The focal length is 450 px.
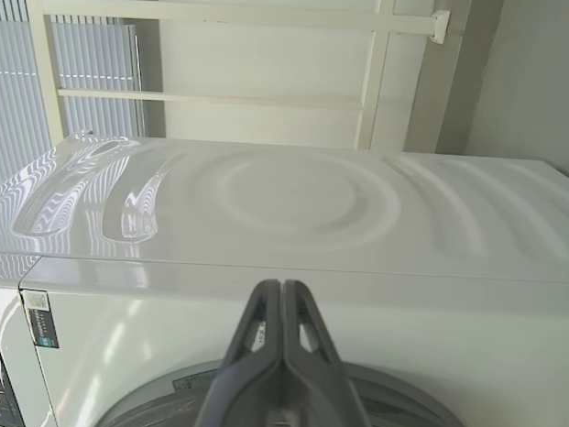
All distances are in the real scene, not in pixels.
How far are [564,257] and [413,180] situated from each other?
198 mm

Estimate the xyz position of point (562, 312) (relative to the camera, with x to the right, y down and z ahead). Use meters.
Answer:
(0.222, 0.079, 0.361)

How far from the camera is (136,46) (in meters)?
0.990

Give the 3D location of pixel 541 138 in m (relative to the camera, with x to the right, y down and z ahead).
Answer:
(0.400, -0.117, 0.708)

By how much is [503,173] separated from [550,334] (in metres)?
0.298

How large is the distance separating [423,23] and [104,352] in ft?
2.857

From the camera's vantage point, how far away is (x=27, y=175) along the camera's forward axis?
1.756ft

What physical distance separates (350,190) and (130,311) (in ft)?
0.963

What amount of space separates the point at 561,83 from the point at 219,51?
673mm

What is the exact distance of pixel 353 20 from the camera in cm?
94.9

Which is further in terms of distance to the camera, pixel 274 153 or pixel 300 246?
pixel 274 153

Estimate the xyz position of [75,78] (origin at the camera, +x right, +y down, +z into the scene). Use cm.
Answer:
(-47.8, -31.1, 100.9)

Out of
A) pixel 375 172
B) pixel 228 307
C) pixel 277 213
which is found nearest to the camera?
pixel 228 307

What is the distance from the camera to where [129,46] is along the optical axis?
985 mm

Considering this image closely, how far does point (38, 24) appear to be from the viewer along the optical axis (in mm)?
904

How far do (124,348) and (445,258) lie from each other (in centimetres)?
30.1

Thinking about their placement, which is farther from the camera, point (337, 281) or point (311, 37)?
point (311, 37)

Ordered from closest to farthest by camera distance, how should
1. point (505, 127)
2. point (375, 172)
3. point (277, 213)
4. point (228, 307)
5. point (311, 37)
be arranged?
point (228, 307) → point (277, 213) → point (375, 172) → point (505, 127) → point (311, 37)

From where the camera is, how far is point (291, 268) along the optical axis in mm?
399

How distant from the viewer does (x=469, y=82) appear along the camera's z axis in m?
0.896

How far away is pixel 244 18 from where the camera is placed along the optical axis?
96.4cm

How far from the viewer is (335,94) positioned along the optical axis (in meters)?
1.051

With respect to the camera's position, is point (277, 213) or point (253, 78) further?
point (253, 78)
